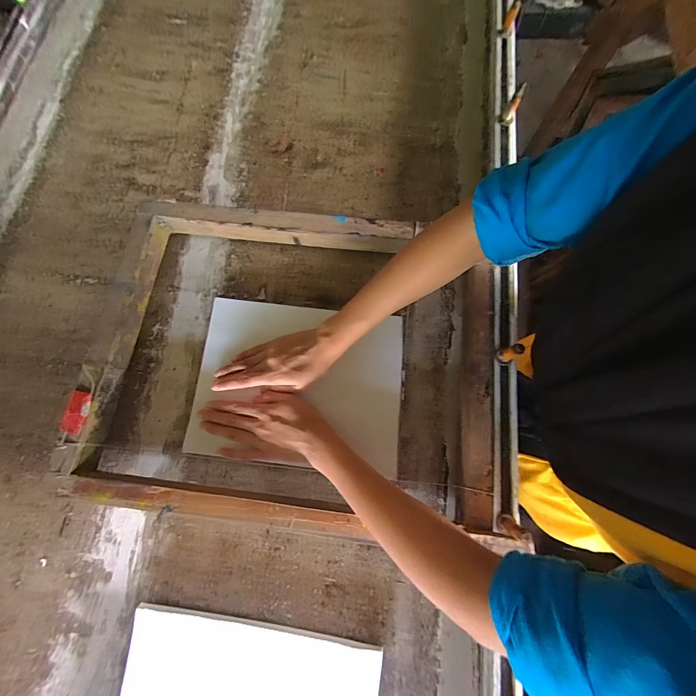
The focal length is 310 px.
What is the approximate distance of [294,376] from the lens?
387mm

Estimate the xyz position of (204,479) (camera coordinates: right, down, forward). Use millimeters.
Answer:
(-184, 168, 399)

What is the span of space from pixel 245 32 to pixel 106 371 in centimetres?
68.1

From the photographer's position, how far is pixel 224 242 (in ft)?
1.591

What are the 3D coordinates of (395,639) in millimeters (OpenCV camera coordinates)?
(54, 327, 348)

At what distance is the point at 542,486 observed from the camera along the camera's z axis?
398mm

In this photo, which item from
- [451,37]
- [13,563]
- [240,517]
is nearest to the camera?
[240,517]

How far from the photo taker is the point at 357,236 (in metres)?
0.430

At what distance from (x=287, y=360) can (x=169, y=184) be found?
0.388 m

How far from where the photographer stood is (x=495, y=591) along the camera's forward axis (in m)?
0.210

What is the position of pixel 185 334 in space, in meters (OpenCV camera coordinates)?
(-0.236, -0.020, 0.451)

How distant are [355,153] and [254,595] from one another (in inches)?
25.43

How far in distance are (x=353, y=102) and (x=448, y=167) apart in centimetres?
21.6

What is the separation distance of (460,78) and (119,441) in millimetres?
806

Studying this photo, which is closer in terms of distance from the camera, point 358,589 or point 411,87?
point 358,589

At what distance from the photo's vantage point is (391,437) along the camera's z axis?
0.396 m

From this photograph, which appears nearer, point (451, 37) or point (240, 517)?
point (240, 517)

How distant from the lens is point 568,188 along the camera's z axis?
22.8cm

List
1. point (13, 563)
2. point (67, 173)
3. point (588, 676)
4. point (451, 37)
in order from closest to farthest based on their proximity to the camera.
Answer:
point (588, 676), point (13, 563), point (67, 173), point (451, 37)

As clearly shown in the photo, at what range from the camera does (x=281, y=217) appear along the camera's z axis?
1.436 feet

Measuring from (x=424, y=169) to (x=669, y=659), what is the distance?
1.868 ft

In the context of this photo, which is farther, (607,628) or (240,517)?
(240,517)

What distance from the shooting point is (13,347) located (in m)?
0.450
